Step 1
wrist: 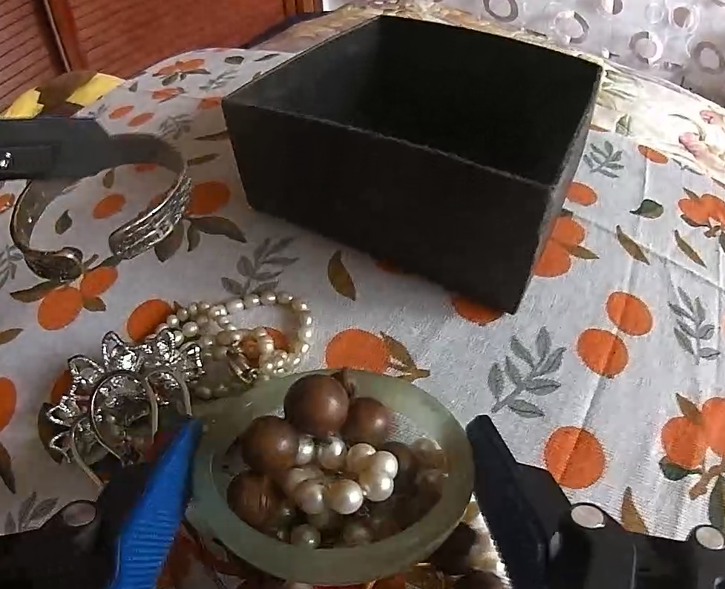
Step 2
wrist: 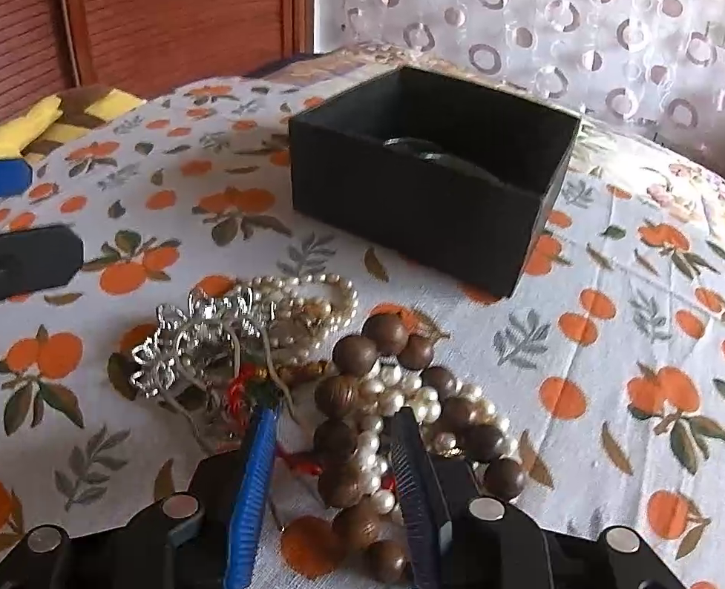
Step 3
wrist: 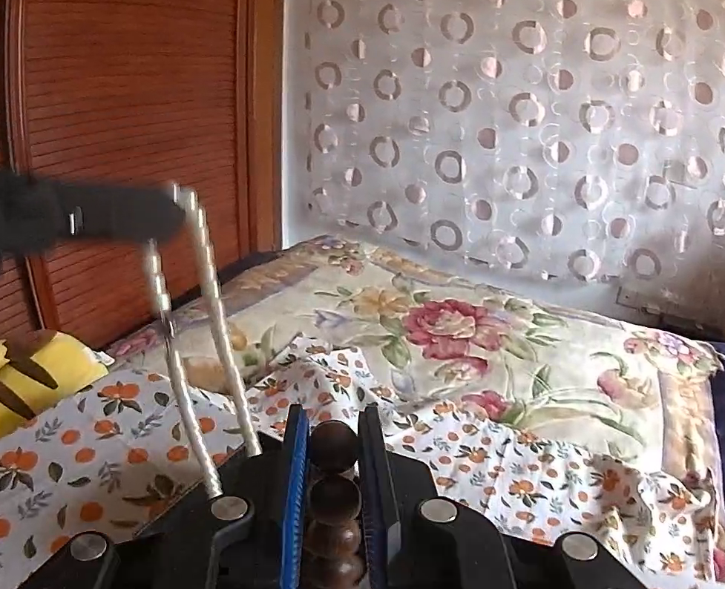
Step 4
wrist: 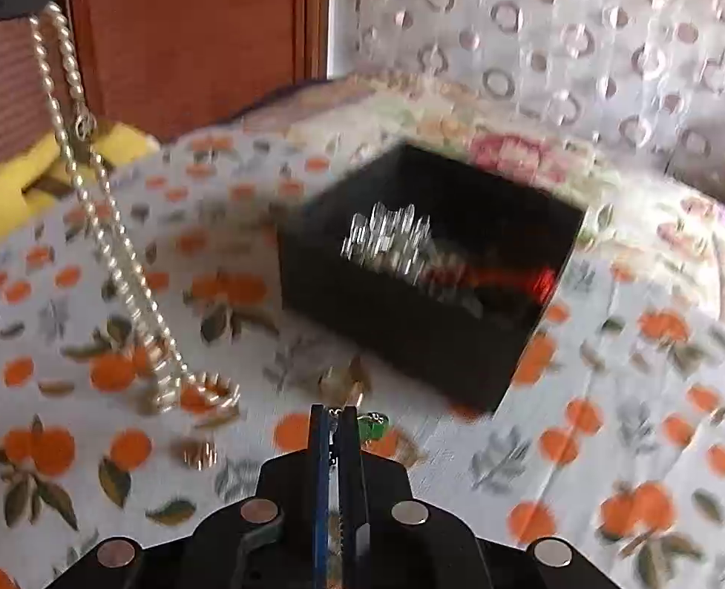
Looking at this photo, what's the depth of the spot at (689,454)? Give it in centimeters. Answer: 18.6
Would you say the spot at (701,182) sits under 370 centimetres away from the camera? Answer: Yes.
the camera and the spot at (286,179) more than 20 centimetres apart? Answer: Yes.
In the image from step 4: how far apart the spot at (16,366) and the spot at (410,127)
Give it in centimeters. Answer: 106.7
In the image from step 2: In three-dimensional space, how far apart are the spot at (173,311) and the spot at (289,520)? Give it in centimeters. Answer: 10.7
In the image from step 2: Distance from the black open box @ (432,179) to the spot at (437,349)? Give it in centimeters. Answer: 7.1
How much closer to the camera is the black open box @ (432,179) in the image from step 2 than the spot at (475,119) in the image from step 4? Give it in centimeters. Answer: 101.8
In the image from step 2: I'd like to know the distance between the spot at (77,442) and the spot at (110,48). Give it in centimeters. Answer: 91.7
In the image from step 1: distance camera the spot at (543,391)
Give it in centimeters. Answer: 13.9
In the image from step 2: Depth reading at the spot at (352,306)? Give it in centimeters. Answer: 19.5
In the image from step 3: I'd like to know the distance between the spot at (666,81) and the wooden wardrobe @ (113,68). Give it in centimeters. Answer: 191.3
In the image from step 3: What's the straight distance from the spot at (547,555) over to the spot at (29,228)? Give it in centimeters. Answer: 12.9
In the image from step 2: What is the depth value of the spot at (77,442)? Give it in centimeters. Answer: 14.1
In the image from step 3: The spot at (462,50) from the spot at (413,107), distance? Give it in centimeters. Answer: 35.3
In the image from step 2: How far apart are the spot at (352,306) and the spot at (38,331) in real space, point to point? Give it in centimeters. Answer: 15.0
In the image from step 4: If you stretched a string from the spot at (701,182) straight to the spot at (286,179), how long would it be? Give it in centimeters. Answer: 201.4
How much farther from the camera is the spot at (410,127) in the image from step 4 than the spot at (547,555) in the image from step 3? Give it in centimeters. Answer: 104.0
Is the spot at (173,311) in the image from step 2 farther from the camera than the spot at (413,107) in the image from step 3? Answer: No.
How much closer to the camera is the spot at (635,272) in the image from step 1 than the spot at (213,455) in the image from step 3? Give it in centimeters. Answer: 19.1
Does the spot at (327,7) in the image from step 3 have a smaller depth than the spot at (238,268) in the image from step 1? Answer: No.
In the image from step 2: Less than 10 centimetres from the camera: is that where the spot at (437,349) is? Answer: No.
